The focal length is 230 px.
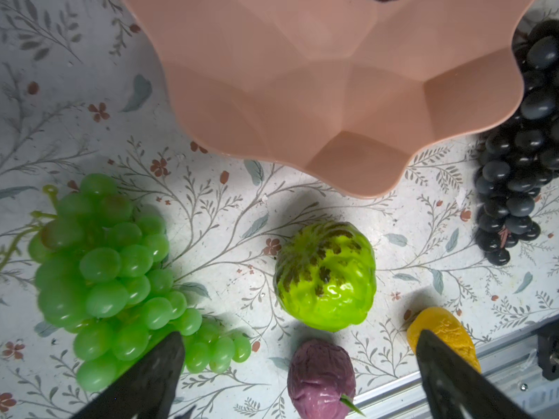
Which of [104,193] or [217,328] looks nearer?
[104,193]

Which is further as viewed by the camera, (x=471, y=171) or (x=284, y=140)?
(x=471, y=171)

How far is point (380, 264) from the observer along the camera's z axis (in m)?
0.218

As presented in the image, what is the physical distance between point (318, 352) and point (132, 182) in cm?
19.6

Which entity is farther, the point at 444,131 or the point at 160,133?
the point at 160,133

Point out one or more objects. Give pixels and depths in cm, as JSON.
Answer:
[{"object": "lime fruit", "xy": [326, 276], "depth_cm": 13.9}]

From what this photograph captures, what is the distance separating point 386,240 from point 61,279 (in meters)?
0.228

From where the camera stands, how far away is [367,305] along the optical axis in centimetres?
15.0

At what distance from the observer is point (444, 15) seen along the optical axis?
14.4 cm

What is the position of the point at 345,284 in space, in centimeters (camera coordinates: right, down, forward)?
(4.0, 4.2, 13.7)

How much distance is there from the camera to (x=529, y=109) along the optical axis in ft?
0.492

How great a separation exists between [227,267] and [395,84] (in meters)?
0.186

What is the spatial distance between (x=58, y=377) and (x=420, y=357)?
0.914ft

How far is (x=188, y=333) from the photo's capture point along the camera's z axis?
0.181 meters

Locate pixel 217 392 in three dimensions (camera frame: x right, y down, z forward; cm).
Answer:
(-5.8, 16.4, 23.0)

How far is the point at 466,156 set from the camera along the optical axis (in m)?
0.204

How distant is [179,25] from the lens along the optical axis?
0.124 meters

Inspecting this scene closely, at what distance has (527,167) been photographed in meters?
0.171
